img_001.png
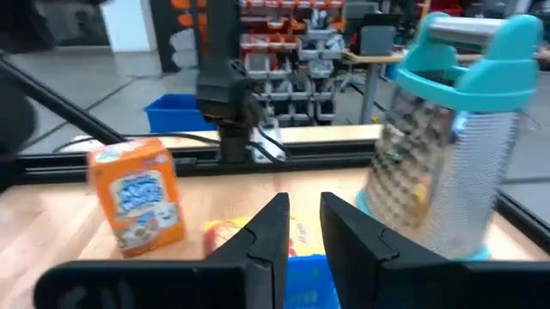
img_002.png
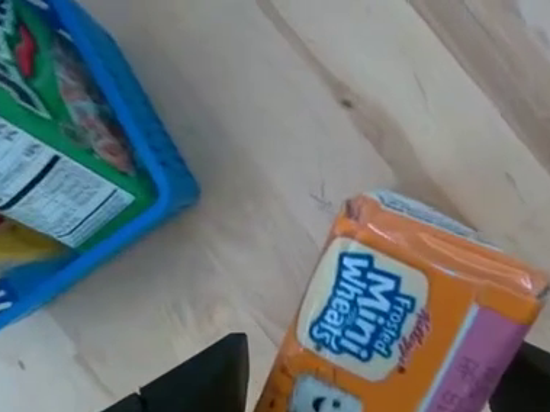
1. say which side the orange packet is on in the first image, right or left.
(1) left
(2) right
1
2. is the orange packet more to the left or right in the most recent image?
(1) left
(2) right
2
